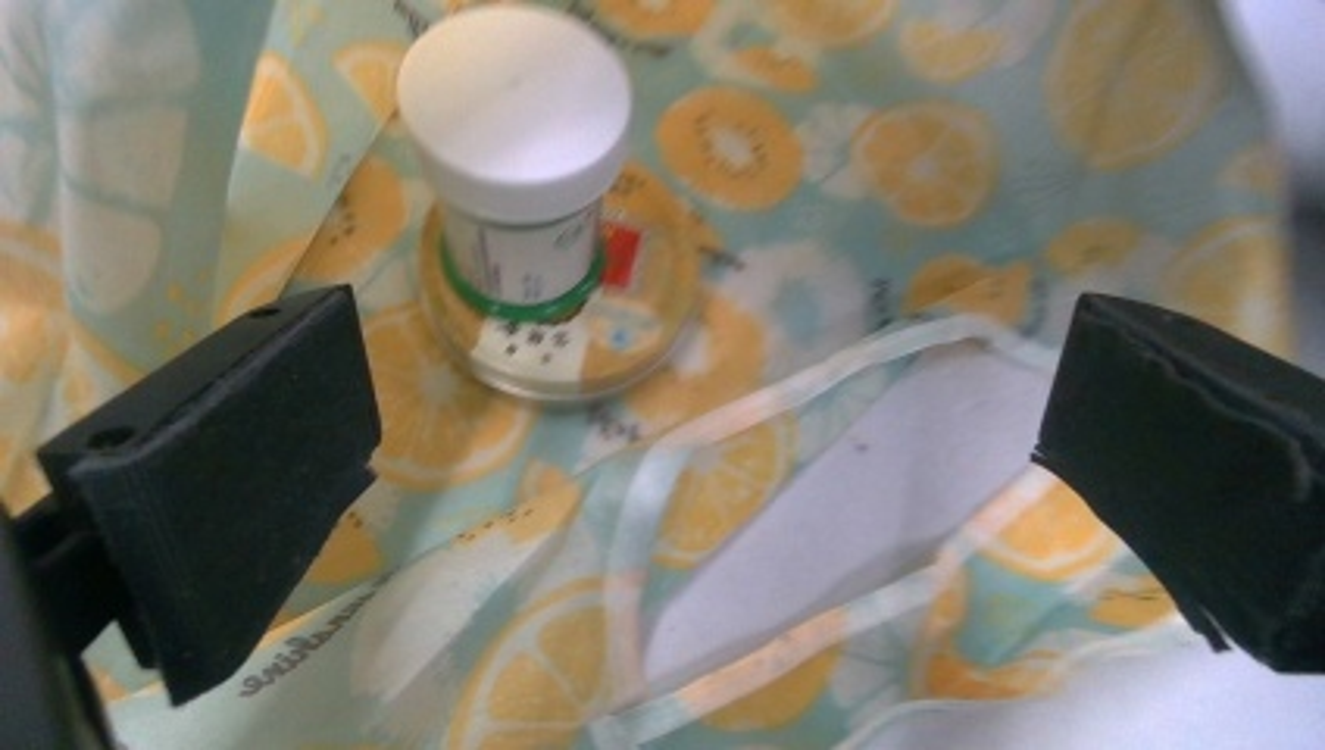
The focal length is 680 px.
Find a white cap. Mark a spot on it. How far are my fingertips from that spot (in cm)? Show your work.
Where the fingertips would meet: at (692, 345), depth ≈ 10.8 cm
White cap: at (514, 85), depth ≈ 12.4 cm
Forward = object depth - fingertip depth = 12.4 - 10.8 = 1.6 cm
Right of the fingertips ≈ -3.2 cm
Down from the fingertips ≈ -4.8 cm
Total distance = √(forward² + right² + down²) = √(1.6² + (-3.2)² + (-4.8)²) = 6.0 cm
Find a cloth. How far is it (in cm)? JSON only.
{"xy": [917, 164], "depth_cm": 22.6}
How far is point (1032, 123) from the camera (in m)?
0.217
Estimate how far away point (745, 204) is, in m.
0.213
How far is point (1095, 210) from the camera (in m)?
0.206
